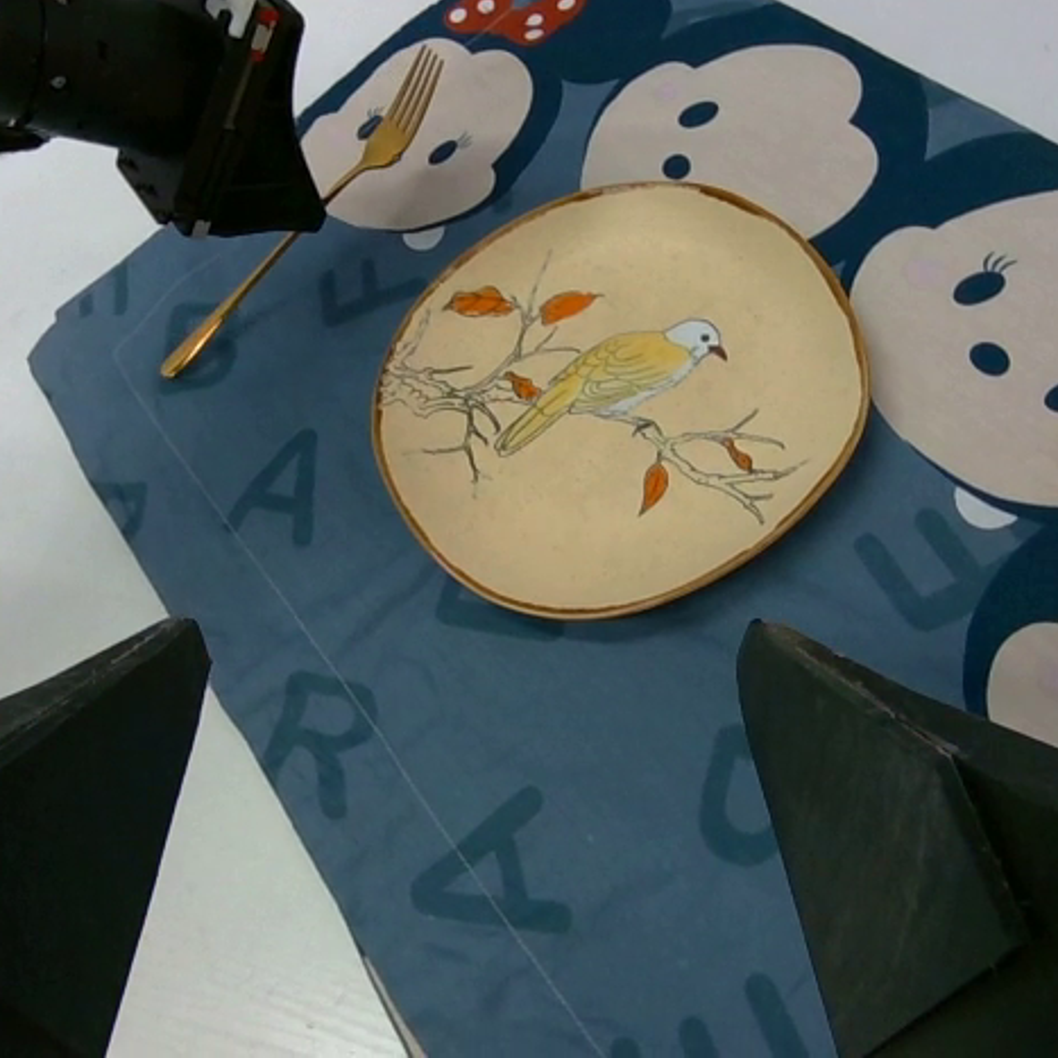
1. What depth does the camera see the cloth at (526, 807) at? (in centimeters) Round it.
approximately 33 cm
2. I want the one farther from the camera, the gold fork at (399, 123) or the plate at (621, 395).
the gold fork
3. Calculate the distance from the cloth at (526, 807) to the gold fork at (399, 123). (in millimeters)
approximately 371 mm
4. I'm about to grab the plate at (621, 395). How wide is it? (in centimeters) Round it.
approximately 19 cm
